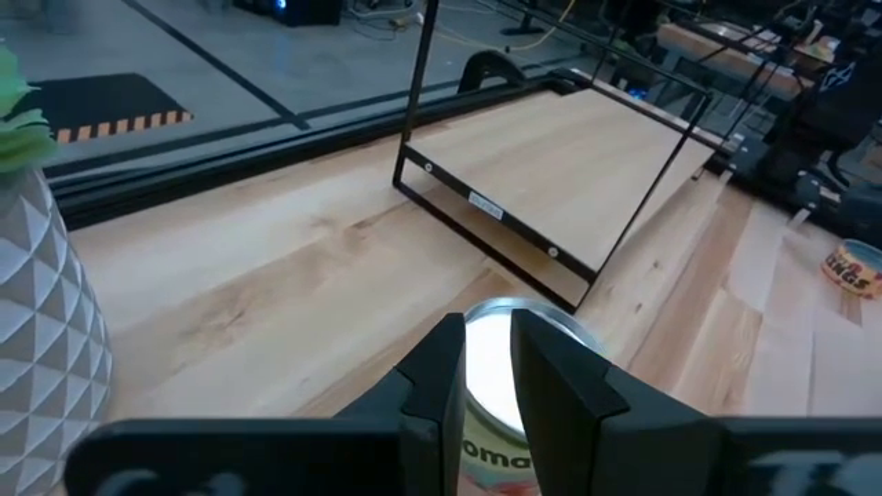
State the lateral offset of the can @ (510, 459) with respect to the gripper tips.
Right 0.013 meters
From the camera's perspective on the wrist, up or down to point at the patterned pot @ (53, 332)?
Down
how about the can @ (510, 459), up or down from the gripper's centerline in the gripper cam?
Down
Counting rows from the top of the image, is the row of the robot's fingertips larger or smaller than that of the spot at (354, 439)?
Smaller
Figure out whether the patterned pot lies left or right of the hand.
Left
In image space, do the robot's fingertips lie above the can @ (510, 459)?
Yes
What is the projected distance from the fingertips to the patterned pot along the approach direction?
Approx. 0.043 meters
